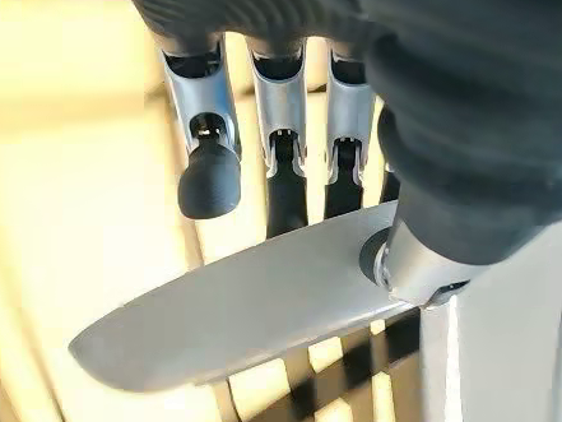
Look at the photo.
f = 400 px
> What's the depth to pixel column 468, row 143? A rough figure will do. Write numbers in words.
six centimetres
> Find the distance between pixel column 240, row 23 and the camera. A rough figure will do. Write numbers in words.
ten centimetres
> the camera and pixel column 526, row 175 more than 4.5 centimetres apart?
yes
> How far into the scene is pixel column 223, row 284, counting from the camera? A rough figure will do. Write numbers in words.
thirteen centimetres
